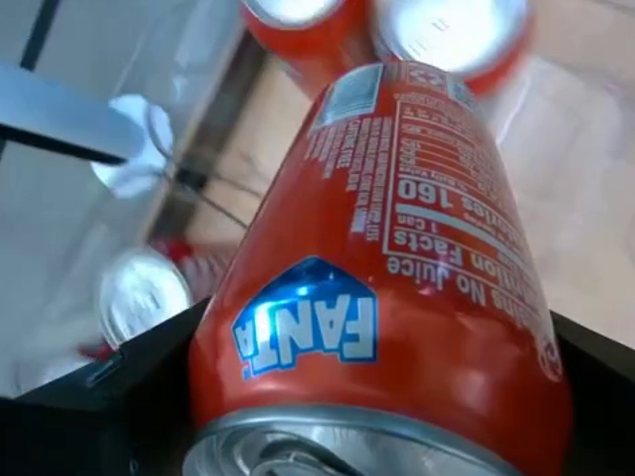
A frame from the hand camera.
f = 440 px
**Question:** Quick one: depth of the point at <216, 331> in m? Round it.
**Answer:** 0.07 m.

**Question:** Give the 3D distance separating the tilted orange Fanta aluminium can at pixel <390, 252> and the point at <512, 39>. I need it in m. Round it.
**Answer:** 0.15 m.

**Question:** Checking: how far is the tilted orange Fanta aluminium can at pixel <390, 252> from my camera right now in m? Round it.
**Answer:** 0.07 m.

